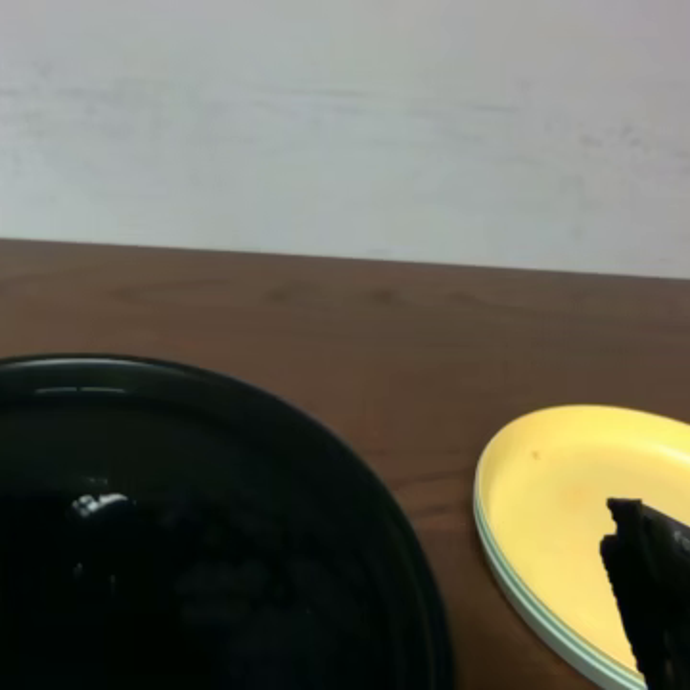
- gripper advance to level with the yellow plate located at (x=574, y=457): 0.24 metres
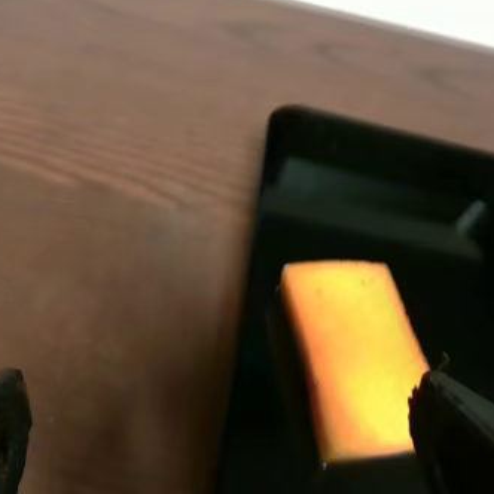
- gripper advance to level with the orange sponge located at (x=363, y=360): 0.10 metres
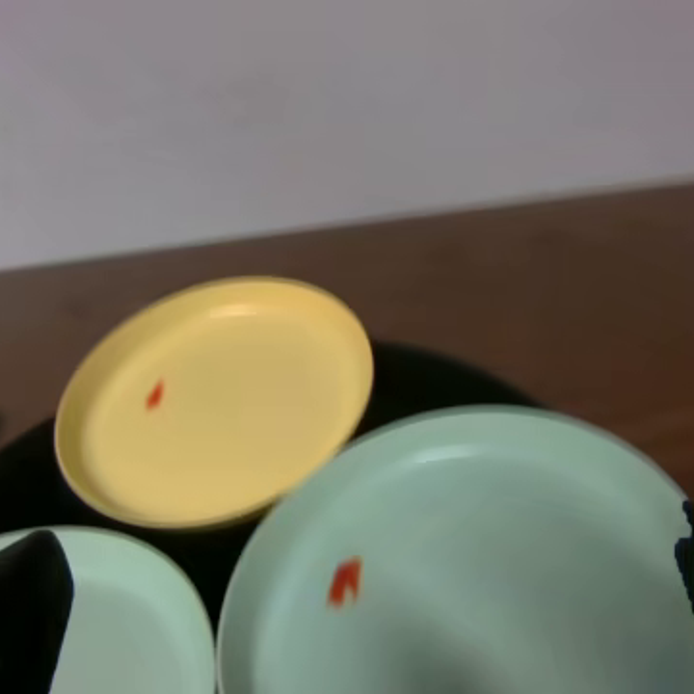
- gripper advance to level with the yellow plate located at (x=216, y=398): 0.26 metres
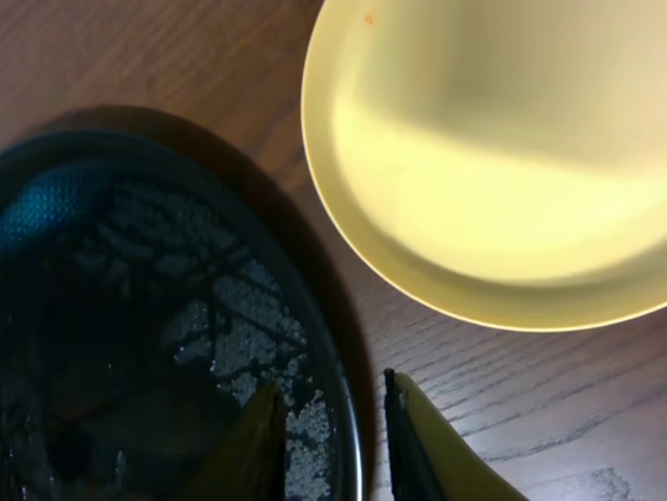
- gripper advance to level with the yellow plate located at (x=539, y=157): 0.12 metres
